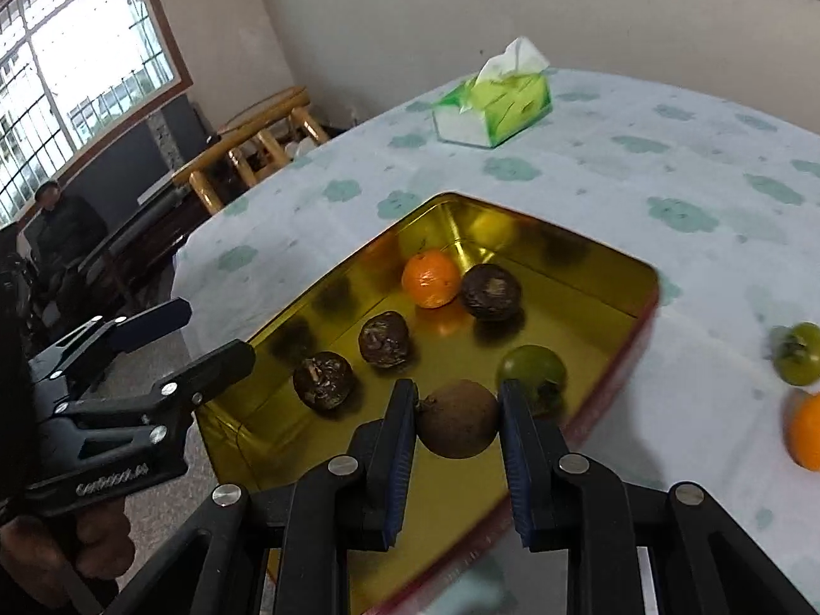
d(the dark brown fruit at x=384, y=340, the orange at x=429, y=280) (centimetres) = 5
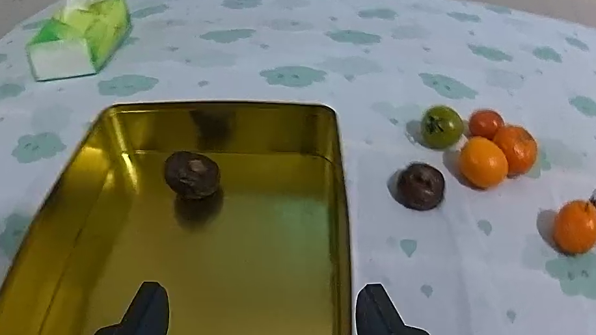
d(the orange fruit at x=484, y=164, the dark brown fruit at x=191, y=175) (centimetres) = 21
